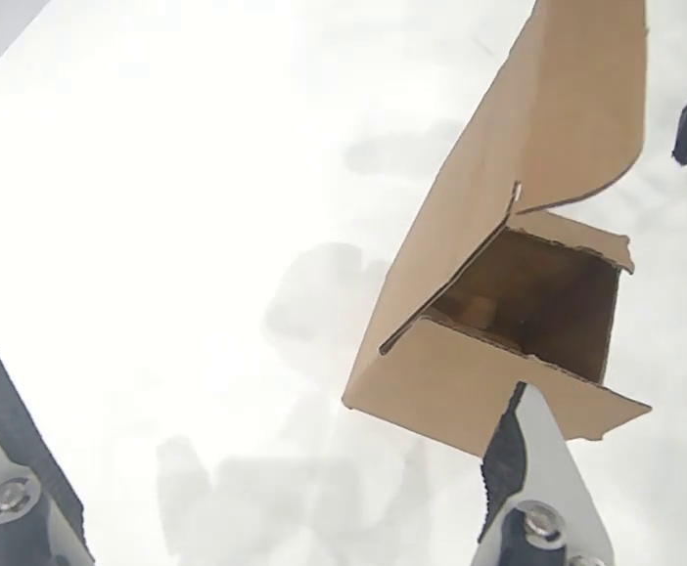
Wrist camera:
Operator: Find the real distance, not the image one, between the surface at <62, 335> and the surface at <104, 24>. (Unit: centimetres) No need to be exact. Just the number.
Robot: 22
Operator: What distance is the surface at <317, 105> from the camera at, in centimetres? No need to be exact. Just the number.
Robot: 32
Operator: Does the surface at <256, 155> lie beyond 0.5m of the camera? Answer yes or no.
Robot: no
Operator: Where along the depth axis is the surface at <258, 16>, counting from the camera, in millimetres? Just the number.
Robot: 346
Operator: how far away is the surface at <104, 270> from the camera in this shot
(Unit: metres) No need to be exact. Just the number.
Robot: 0.24
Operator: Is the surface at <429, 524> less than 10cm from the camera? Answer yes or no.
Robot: no
